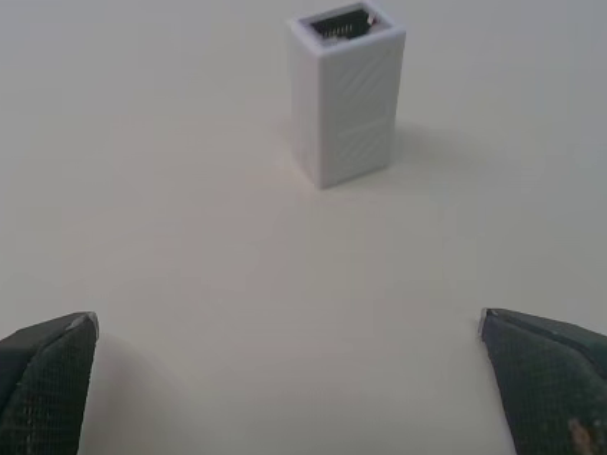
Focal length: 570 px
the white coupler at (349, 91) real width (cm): 2.4
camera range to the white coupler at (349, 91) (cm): 11.7
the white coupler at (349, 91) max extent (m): 0.038
